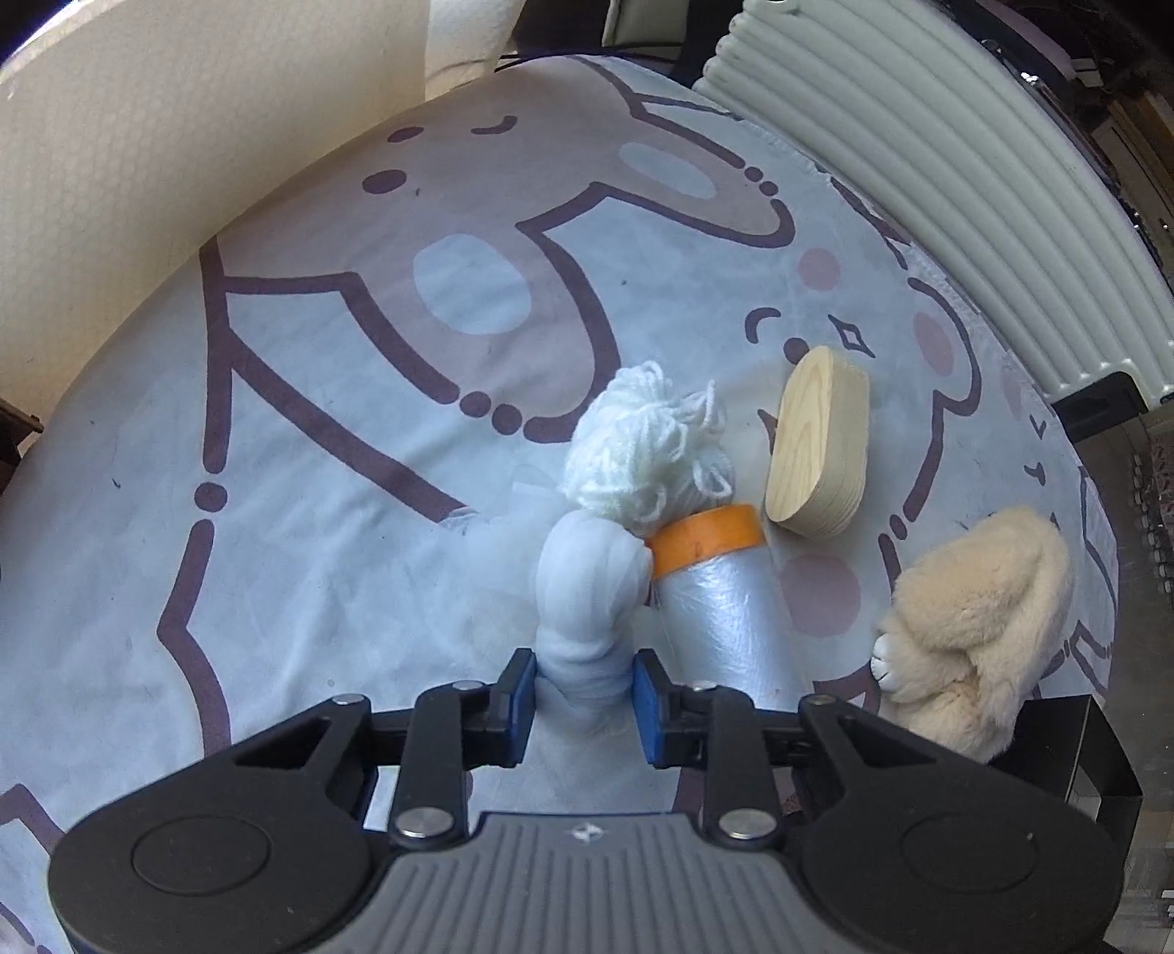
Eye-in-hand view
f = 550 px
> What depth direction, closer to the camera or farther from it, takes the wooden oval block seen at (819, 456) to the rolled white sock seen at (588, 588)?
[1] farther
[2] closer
2
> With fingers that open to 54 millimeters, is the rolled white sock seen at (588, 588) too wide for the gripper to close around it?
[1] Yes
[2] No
2
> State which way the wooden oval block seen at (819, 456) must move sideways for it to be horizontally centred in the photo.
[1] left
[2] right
1
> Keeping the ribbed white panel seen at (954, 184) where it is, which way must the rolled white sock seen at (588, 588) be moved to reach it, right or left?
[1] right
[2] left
1
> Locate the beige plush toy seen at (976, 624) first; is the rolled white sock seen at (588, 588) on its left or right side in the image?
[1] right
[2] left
2
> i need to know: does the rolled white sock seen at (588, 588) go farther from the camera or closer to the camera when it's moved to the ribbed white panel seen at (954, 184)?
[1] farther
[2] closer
1
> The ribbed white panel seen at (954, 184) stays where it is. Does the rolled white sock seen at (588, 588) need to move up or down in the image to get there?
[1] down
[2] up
2
